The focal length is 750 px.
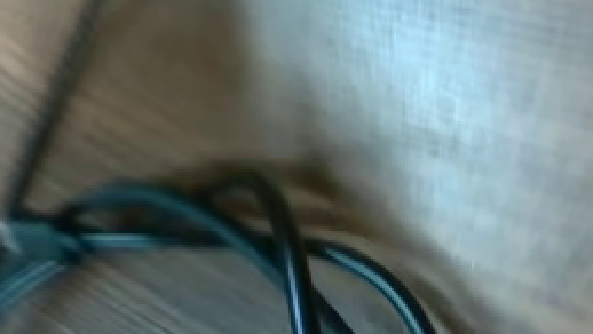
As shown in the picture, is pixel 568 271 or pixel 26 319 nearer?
pixel 568 271

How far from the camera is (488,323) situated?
11.4cm

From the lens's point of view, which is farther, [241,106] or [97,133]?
[97,133]

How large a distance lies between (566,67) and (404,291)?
4.4 centimetres

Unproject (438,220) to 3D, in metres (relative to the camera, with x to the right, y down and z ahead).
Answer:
(0.023, 0.009, 0.122)

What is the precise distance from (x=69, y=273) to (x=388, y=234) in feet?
0.255

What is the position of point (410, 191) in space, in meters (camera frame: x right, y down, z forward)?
(0.019, 0.004, 0.125)

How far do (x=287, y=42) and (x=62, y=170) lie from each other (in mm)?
65

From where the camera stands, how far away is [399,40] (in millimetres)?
133

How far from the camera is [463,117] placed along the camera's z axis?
0.123 meters

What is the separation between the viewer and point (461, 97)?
4.86 inches

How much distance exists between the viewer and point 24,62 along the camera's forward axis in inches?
7.54

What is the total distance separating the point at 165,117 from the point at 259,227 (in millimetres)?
37

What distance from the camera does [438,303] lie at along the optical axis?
0.390ft

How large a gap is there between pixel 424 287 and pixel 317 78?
0.146 ft

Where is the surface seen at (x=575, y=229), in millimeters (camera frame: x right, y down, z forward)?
(42, 9, 109)

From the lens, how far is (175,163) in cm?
15.6

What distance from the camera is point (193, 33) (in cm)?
16.1

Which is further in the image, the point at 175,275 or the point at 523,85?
the point at 175,275

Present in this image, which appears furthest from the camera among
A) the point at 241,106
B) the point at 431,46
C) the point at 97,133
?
the point at 97,133

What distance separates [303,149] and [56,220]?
6.5 cm

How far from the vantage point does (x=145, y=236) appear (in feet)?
0.506

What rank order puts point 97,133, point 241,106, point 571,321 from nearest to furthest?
1. point 571,321
2. point 241,106
3. point 97,133
